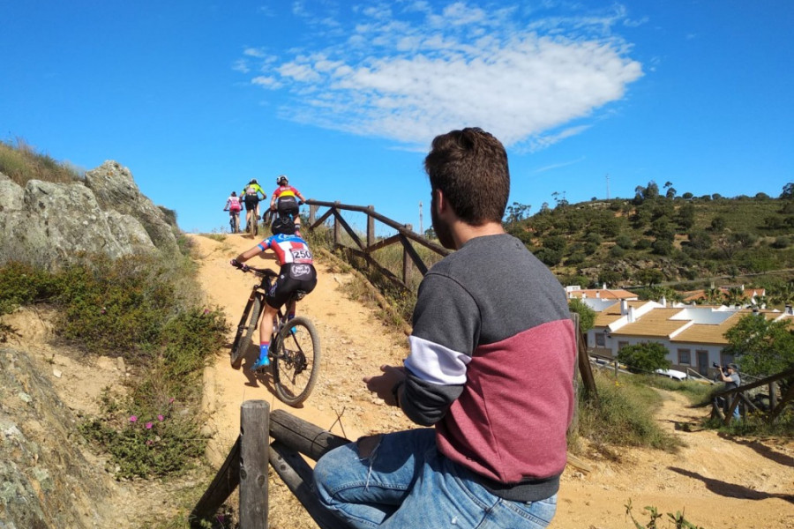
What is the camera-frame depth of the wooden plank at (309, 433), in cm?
253.9
